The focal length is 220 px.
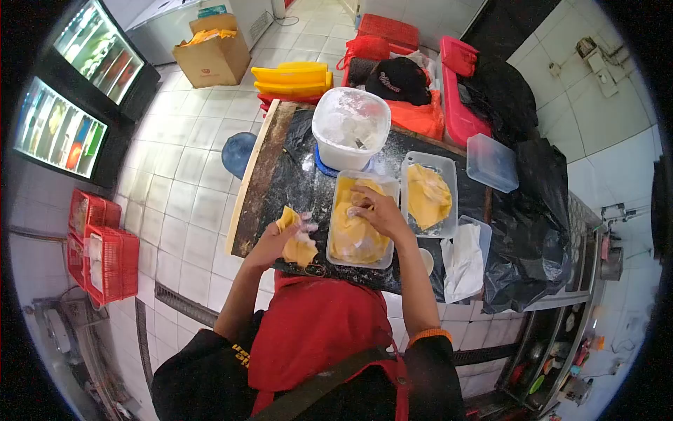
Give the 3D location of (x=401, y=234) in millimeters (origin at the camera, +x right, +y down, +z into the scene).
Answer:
(125, 50, 417)

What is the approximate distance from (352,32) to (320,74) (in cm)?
180.2

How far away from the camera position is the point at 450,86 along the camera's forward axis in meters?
0.69

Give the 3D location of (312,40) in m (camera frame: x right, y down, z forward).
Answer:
(-0.257, -1.669, 1.632)

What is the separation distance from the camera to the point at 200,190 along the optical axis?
1.38m

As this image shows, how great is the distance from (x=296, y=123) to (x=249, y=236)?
363 millimetres

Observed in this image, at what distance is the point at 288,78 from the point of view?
0.70 meters

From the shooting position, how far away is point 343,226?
1.684ft

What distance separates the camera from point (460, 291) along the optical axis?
22.38 inches

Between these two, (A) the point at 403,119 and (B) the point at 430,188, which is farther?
(A) the point at 403,119

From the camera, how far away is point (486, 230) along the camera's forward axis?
60.8 cm

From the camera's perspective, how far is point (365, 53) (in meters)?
0.78

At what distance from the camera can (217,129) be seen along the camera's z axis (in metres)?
1.45

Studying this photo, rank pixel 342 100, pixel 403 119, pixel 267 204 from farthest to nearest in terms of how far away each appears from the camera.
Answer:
pixel 403 119, pixel 267 204, pixel 342 100

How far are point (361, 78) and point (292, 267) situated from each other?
2.637 feet

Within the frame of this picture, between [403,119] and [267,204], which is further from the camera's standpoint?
[403,119]

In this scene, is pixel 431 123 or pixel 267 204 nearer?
pixel 267 204

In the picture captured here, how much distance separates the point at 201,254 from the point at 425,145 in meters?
1.60

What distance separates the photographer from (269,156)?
1.971 ft

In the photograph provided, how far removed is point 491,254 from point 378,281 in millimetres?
423

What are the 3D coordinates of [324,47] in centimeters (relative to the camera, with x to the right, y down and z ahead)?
(-13.3, -156.8, 165.3)

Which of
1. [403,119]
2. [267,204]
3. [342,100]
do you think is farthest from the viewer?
[403,119]

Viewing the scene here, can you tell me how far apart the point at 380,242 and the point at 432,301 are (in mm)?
220
